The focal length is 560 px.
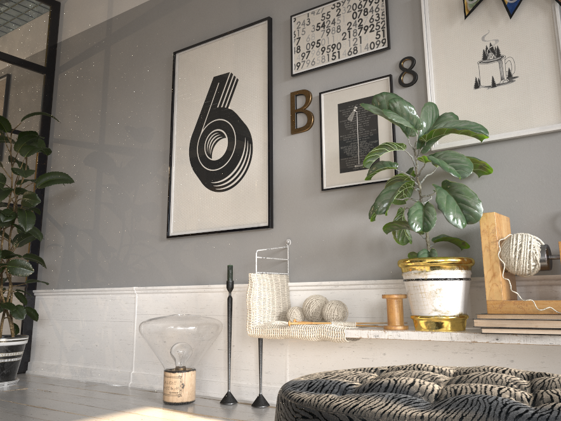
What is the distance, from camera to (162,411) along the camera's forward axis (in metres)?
2.74

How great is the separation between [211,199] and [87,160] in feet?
4.44

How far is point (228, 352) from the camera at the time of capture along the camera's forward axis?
296 centimetres

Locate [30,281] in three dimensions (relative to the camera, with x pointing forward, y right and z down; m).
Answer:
(3.91, -1.71, 0.48)

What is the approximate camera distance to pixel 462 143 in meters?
2.43

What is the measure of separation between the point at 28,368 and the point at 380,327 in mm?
2983

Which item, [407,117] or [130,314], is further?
[130,314]

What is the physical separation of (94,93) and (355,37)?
2.27 m

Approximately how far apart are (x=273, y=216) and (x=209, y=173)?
1.81 feet

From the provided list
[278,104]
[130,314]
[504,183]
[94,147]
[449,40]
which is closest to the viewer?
[504,183]

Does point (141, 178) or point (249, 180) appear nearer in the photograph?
point (249, 180)

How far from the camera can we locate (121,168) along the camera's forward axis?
154 inches

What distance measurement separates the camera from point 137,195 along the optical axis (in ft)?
12.3

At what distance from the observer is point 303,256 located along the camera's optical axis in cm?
291

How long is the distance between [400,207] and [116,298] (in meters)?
2.09

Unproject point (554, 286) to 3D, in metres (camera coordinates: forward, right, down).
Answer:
(2.18, 1.06, 0.29)

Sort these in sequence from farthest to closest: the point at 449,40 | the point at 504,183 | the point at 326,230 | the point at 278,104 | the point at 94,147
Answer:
1. the point at 94,147
2. the point at 278,104
3. the point at 326,230
4. the point at 449,40
5. the point at 504,183

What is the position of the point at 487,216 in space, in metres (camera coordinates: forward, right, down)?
(2.11, 0.78, 0.02)

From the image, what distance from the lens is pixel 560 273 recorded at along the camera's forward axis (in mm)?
2180

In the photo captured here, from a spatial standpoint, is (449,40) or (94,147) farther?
(94,147)

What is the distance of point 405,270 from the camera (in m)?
2.24

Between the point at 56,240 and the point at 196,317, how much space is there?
1860 millimetres

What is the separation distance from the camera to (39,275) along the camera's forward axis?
435 cm
